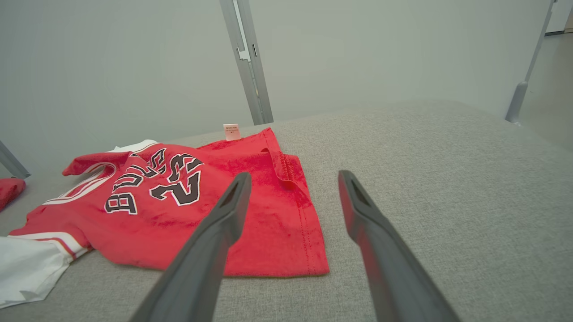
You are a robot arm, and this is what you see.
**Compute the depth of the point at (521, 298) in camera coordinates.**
0.151 m

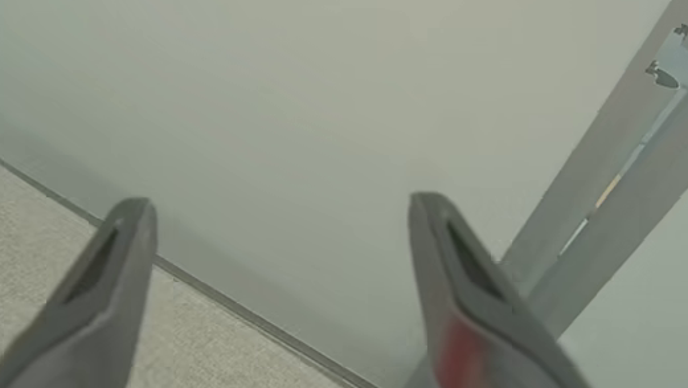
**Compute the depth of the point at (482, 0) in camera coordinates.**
0.440 m

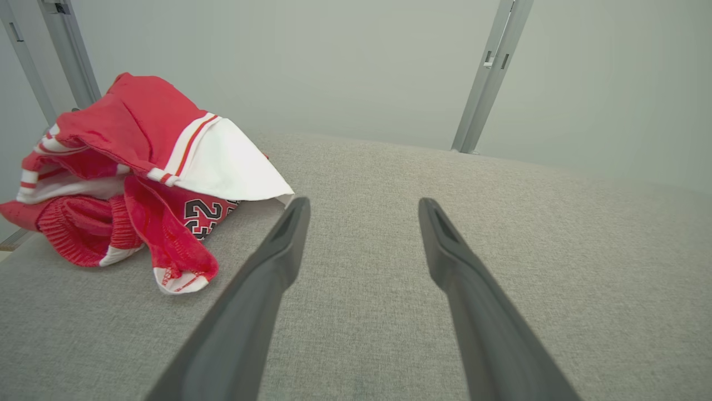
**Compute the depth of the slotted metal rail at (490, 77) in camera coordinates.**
0.669 m

